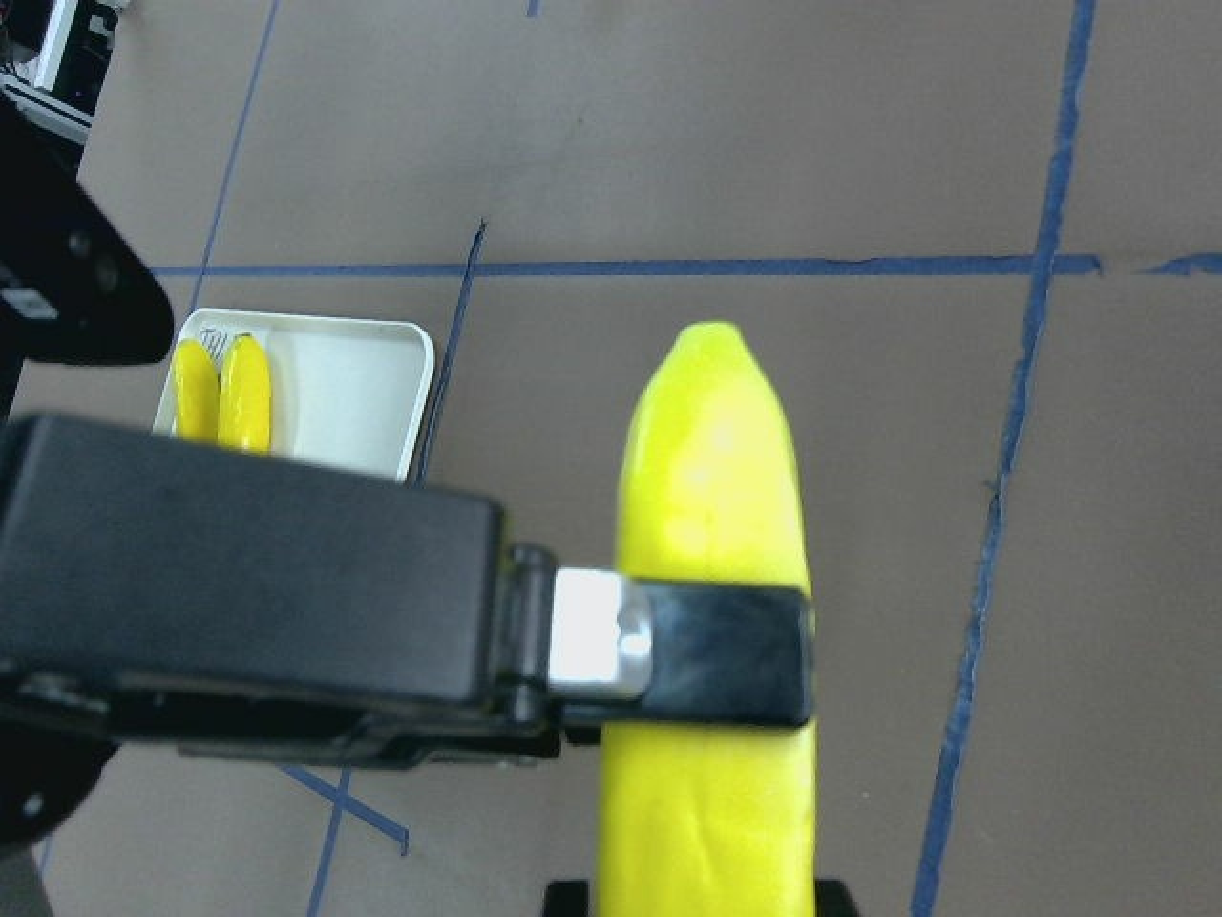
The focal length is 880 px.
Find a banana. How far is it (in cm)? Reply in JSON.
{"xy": [243, 425], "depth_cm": 73.9}
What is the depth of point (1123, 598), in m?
0.376
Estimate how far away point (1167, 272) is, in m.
0.391
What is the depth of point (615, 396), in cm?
55.9
